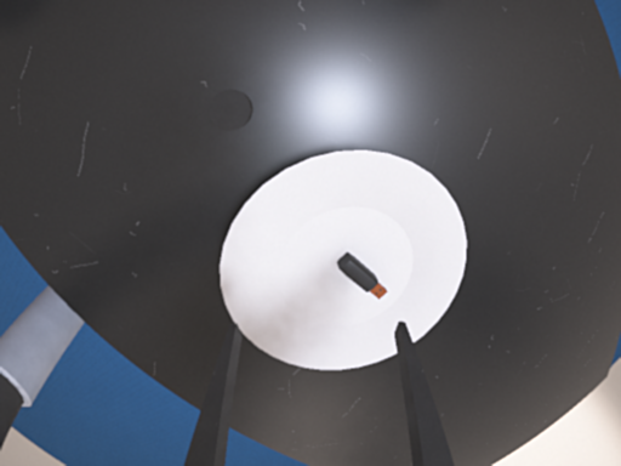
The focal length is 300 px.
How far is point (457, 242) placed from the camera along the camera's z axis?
0.18 m

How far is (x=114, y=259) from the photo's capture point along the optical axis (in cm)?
17.9

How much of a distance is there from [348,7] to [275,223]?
13.0 cm

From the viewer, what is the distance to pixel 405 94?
156mm

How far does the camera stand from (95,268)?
18.1 centimetres

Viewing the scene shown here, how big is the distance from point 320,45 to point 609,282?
43.2 centimetres

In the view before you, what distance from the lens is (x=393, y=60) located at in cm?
14.7

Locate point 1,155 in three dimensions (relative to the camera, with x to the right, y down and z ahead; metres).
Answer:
(-0.232, -0.058, 0.137)

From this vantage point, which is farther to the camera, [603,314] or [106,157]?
[603,314]

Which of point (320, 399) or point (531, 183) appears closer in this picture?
point (531, 183)

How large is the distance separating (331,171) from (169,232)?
10.7 centimetres

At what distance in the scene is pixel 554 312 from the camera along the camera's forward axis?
0.25 metres

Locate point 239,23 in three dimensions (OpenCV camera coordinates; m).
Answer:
(-0.038, -0.112, 0.132)

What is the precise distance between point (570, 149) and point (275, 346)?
281 mm

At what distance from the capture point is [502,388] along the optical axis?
0.973 ft

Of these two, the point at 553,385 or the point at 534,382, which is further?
the point at 553,385

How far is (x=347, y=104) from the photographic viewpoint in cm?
15.6
